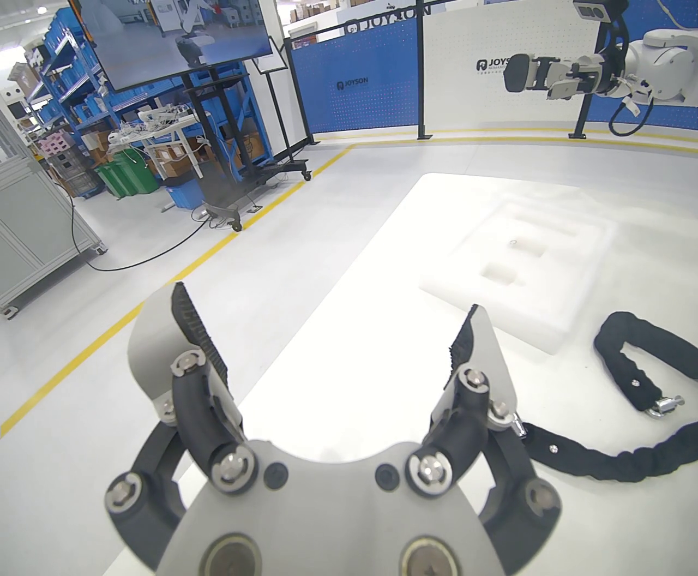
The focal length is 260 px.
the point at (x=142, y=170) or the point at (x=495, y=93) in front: The point at (x=495, y=93)
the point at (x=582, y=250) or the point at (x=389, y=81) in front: The point at (x=582, y=250)
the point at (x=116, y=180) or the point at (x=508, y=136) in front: The point at (x=508, y=136)
